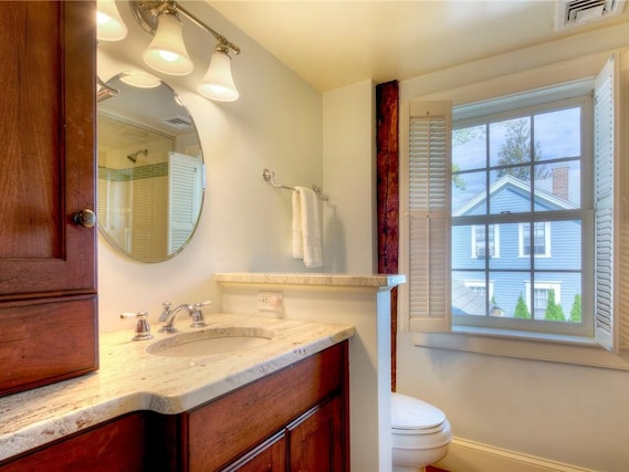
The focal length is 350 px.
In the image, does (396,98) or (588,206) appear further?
(396,98)

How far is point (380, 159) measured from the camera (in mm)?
2195

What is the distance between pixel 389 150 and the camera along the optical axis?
2169 mm

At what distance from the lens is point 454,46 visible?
1.87 m

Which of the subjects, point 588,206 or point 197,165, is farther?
point 588,206

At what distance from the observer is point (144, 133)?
1.20 metres

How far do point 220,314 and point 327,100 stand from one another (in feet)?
5.22

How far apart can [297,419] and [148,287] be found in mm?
671

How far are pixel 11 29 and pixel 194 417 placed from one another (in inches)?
29.5

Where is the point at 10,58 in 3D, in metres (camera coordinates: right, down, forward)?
(-0.52, -0.30, 0.57)

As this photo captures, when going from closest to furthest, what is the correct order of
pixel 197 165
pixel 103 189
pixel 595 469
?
pixel 103 189 → pixel 197 165 → pixel 595 469

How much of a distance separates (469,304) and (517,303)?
0.25 metres

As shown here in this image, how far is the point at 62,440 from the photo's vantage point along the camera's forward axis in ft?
1.64

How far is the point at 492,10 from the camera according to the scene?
1578 mm

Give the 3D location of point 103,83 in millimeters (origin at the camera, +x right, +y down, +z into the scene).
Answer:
(-674, -487, 1076)

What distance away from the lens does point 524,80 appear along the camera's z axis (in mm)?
1891

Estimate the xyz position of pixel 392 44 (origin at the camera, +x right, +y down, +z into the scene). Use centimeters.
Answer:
(41, -99, 181)

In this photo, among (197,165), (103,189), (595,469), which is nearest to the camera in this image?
(103,189)

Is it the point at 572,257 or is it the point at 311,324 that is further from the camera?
the point at 572,257

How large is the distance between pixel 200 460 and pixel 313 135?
1919 millimetres

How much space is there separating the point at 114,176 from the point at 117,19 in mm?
469

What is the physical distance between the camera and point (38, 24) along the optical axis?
0.60 metres

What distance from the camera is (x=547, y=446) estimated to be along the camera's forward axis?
1803 millimetres
